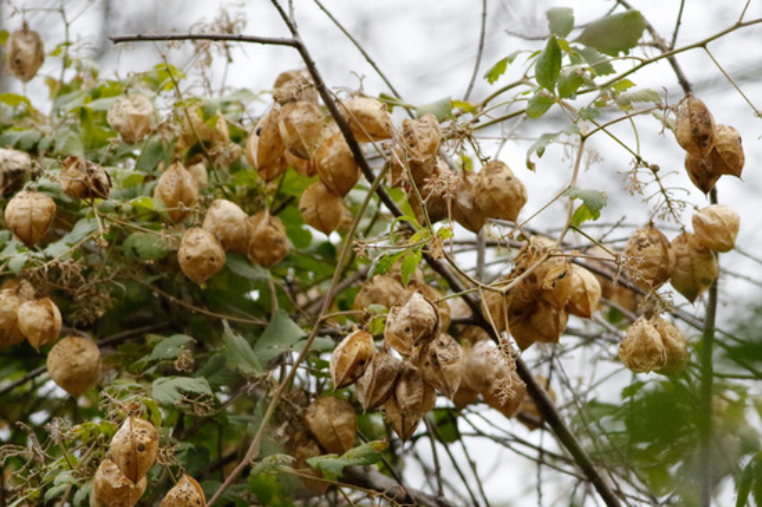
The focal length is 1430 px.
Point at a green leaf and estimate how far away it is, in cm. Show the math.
Pixel: (349, 459)
Edge pixels: (311, 466), (388, 446)
Size in pixels = sqrt((388 - 311)^2 + (466 - 446)^2) = 80 px
Actual size ≈ 4.3 cm
Depth = focal length * actual size / size in pixels = 1430 * 4.3 / 80 = 76.9 cm
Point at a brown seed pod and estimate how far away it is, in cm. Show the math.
Pixel: (266, 146)
Edge pixels: (265, 180), (273, 105)
Size in pixels = sqrt((273 - 265)^2 + (180 - 105)^2) = 75 px
Actual size ≈ 4.4 cm
Depth = focal length * actual size / size in pixels = 1430 * 4.4 / 75 = 83.9 cm
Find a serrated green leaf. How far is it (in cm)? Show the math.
Pixel: (614, 33)
Edge pixels: (577, 40), (644, 24)
Size in pixels = sqrt((644 - 577)^2 + (40 - 24)^2) = 69 px
Actual size ≈ 4.1 cm
Depth = focal length * actual size / size in pixels = 1430 * 4.1 / 69 = 85.0 cm
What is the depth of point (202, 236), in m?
0.839
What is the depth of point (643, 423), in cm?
52.2
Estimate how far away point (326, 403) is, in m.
0.836
